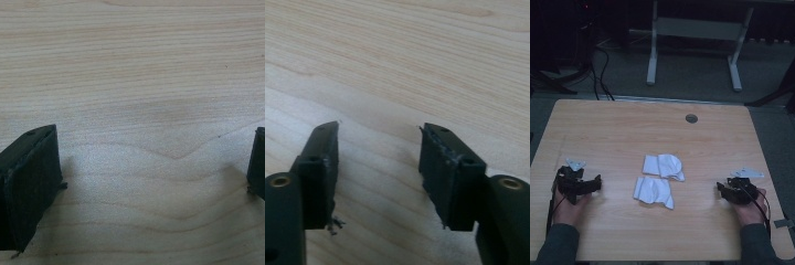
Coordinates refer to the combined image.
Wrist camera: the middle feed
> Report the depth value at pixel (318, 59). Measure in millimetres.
Around 136 millimetres.
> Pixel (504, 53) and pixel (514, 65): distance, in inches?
Around 0.4 inches.
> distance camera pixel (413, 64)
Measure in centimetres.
Around 14.4 centimetres.
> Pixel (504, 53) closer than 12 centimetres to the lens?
No.
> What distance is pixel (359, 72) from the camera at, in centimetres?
Around 13.6 centimetres.
